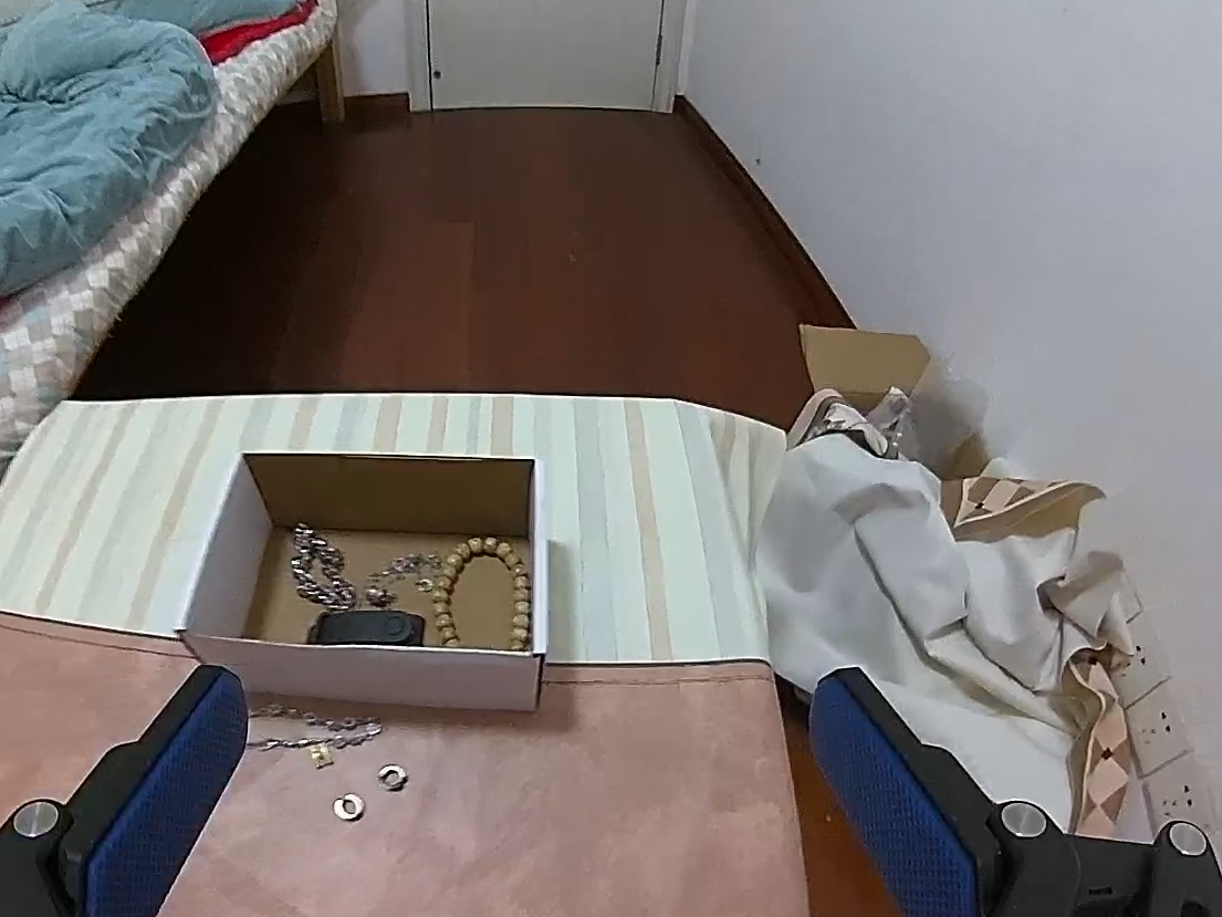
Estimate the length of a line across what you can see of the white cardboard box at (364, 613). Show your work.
True span: about 13.9 cm
Edges: (361, 704), (371, 455)
Span in pixels = sqrt((371 - 361)^2 + (704 - 455)^2) = 249 px
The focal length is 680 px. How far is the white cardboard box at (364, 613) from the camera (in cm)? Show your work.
Distance from the camera = focal length * true span / span in pixels = 680 * 13.9 / 249 = 38.0 cm
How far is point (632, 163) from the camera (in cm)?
187.1
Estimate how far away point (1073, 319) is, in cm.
63.0
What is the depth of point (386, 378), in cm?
119.1
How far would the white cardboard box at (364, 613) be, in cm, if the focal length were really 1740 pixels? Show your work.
Distance from the camera = focal length * true span / span in pixels = 1740 * 13.9 / 249 = 97.1 cm
